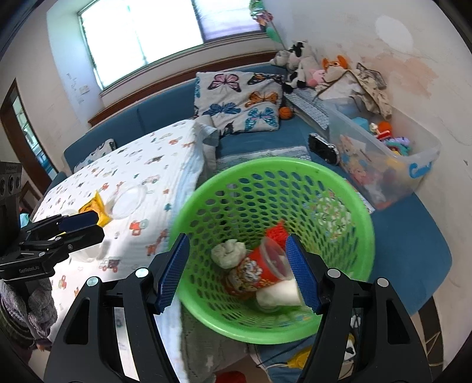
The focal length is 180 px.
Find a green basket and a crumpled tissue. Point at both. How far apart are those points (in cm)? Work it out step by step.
Green basket: pixel (348, 212), depth ≈ 22.0 cm
Crumpled tissue: pixel (229, 253), depth ≈ 29.2 cm
Difference across the image ≈ 18.6 cm
Depth difference = 29.2 − 22.0 = 7.2 cm
Total distance = √(difference across the image² + depth difference²) = √(18.6² + 7.2²) = 19.9 cm
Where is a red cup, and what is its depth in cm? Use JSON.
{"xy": [260, 270], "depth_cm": 27.0}
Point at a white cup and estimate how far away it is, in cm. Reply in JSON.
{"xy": [279, 293], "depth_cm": 27.9}
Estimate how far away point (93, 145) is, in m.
1.21
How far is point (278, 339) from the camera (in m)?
0.12
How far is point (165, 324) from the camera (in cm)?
15.2
